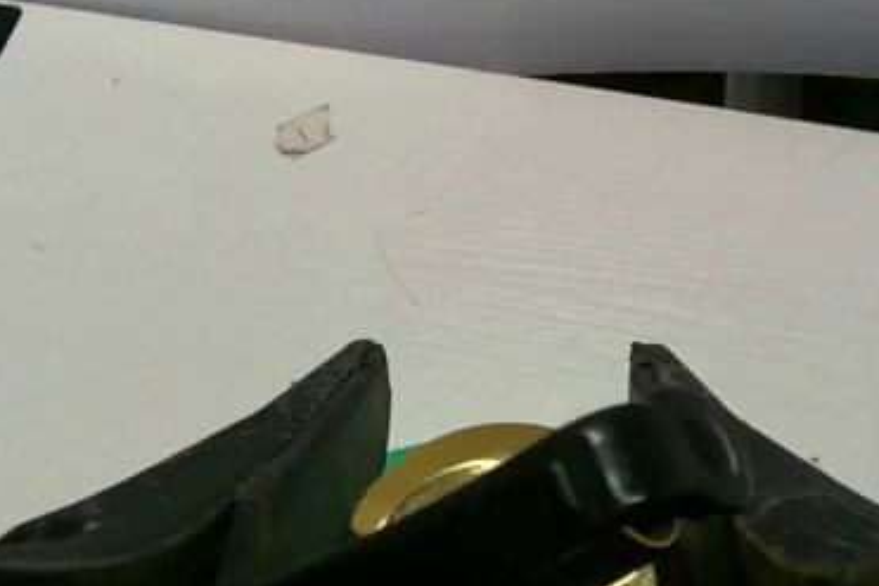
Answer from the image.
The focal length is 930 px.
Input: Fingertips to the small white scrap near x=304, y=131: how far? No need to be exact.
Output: about 306 mm
